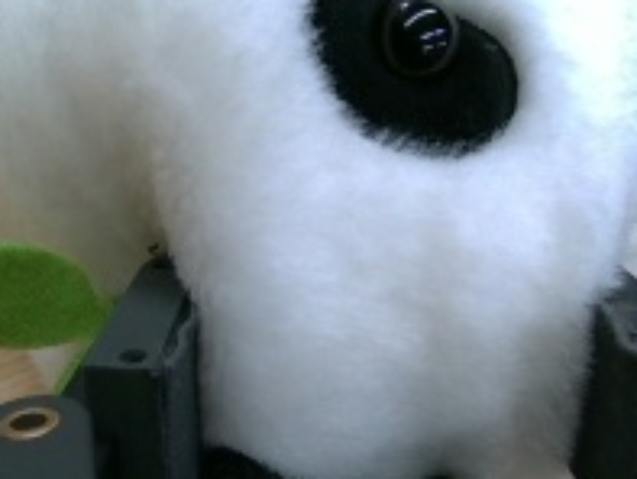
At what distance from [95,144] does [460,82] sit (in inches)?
2.11

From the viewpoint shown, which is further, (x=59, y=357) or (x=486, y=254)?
(x=59, y=357)

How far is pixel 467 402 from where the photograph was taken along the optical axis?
92 millimetres

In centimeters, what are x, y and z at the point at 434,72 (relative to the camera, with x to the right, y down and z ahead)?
(1.5, -2.1, 9.1)

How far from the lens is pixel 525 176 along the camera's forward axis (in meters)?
0.09

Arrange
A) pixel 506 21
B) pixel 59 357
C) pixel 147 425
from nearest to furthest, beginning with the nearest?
pixel 147 425
pixel 506 21
pixel 59 357

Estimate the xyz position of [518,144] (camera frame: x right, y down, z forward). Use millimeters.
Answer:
(26, -12, 91)

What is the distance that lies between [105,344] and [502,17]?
6.3 cm

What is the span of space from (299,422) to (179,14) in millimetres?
56

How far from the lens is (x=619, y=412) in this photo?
0.08 metres

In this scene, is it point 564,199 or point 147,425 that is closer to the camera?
point 147,425

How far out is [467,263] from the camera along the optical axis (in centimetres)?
9.1

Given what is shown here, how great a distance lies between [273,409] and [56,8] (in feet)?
0.22

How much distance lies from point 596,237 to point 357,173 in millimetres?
30

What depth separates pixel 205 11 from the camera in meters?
0.09

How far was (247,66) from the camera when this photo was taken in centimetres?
9.0

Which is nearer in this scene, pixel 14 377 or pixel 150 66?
pixel 150 66

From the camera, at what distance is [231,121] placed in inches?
3.57

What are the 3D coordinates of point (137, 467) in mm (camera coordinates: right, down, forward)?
(-19, 24, 72)

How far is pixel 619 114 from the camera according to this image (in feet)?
0.30

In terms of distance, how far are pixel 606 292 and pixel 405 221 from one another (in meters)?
0.03

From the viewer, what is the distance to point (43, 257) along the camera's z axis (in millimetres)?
119

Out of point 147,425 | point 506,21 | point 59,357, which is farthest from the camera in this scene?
point 59,357
